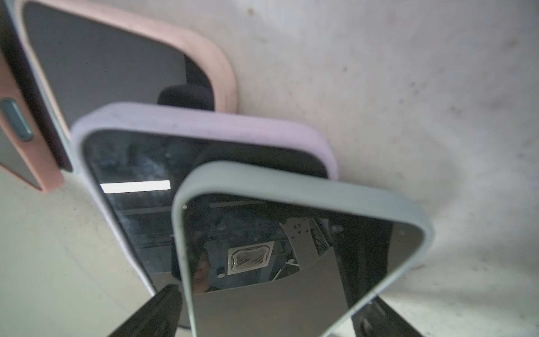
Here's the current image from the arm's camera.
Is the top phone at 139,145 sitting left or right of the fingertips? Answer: left
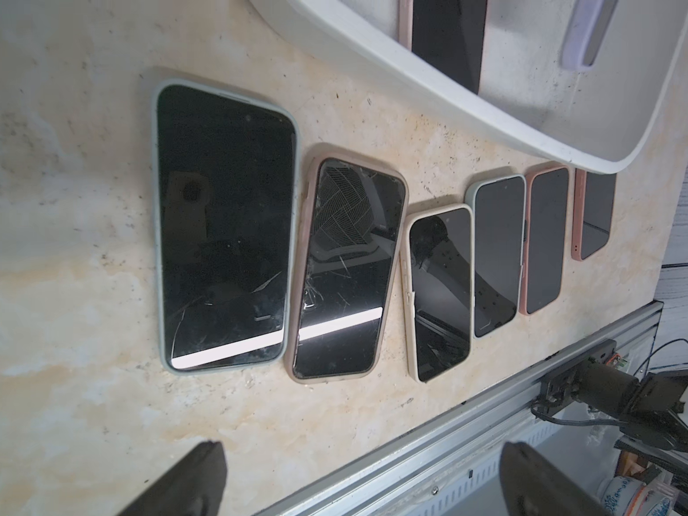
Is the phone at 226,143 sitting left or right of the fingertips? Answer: left
